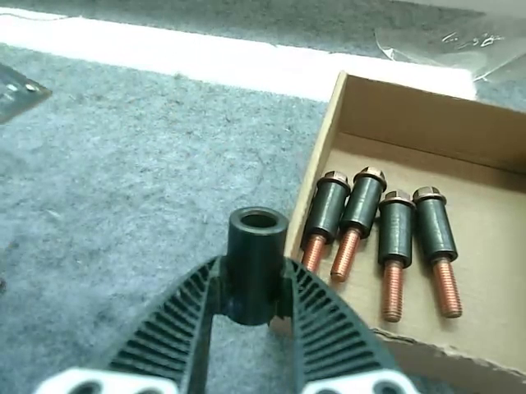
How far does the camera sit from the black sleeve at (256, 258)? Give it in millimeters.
~113 mm.
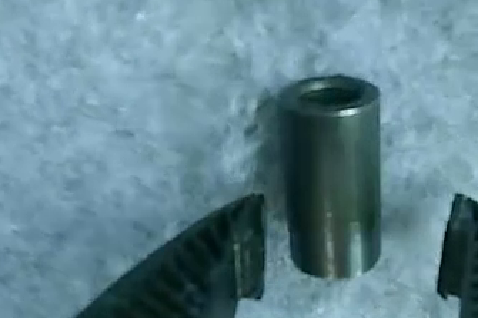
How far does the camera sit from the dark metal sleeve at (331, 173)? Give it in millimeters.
~110 mm.
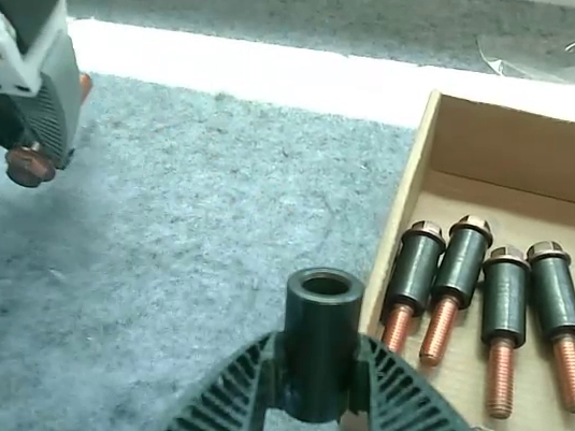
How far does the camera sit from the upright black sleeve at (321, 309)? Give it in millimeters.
~110 mm.
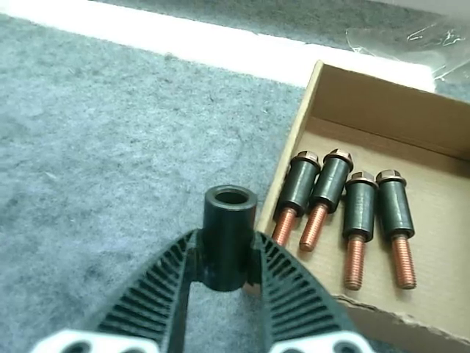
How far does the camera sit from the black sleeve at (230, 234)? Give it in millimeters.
~114 mm.
